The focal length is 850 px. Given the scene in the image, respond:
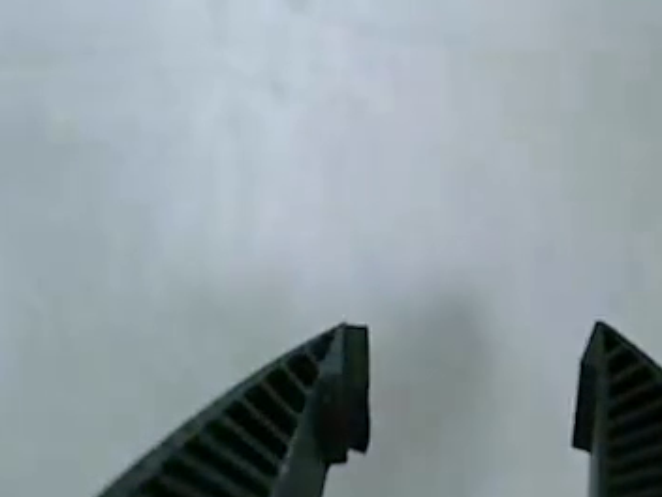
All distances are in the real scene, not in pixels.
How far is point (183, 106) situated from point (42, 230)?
1.57 inches

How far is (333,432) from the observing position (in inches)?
4.83

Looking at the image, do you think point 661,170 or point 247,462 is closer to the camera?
point 247,462

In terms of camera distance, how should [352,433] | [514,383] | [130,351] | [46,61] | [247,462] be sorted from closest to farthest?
[247,462] < [352,433] < [514,383] < [130,351] < [46,61]

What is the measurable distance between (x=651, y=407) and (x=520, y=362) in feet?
0.17

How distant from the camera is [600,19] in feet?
0.55

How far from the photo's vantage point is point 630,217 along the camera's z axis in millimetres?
157

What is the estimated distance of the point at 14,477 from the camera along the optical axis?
0.18 m

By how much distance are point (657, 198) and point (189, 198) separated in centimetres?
9.5

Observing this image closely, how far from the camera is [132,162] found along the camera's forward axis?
187 mm

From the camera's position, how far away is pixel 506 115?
0.17m

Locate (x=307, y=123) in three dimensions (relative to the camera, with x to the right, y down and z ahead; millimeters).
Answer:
(-5, -26, 179)

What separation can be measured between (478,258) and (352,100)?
4.4 cm

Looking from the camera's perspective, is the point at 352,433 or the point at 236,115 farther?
the point at 236,115

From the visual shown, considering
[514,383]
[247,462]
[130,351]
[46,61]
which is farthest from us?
[46,61]

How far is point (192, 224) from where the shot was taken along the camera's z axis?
180 millimetres

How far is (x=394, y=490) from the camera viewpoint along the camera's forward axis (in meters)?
0.16

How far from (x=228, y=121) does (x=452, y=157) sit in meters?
0.05

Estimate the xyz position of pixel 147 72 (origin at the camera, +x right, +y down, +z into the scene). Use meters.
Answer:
(-0.040, -0.039, 0.192)

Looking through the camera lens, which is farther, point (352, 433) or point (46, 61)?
point (46, 61)

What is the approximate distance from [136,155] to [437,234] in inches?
2.69

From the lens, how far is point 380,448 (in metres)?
0.16

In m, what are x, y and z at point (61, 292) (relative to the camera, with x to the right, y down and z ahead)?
(-0.056, 0.009, 0.183)
